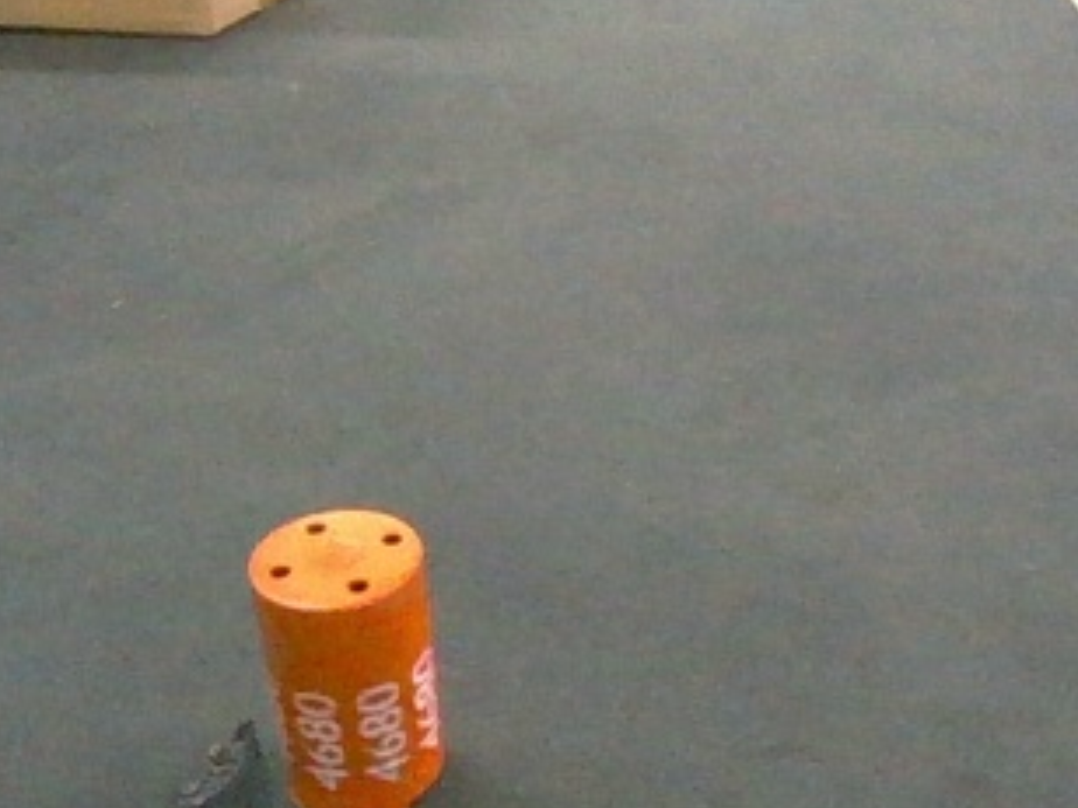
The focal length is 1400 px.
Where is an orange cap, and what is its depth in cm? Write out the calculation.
Position in the image: (337, 578)
Opposite edges: (273, 681), (432, 655)
Size in pixels = √((432 - 273)² + (681 - 655)²) = 161 px
True size ≈ 4.2 cm
Distance from the camera = focal length · true size / size in pixels = 1400 · 4.2 / 161 = 36.5 cm
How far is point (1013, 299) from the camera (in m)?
0.748
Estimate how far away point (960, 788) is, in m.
0.418
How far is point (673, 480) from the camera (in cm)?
56.8
